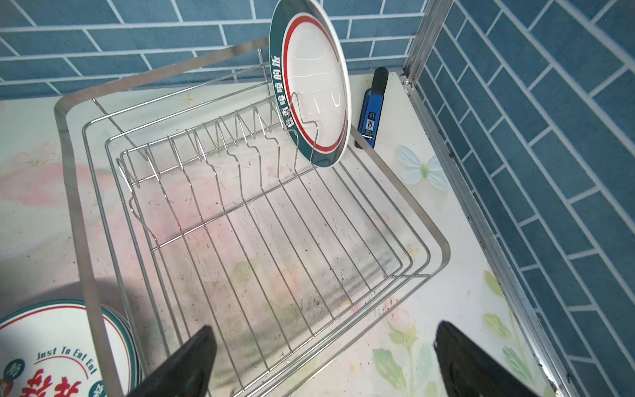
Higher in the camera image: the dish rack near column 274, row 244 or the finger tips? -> the dish rack near column 274, row 244
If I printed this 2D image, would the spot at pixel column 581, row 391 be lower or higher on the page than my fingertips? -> lower
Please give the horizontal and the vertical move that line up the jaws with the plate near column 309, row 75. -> 1.4 centimetres to the left / 10.2 centimetres up
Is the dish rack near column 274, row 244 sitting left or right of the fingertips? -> left
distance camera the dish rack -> 33.6 centimetres
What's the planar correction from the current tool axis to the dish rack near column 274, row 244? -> 6.9 centimetres to the left / 11.0 centimetres down
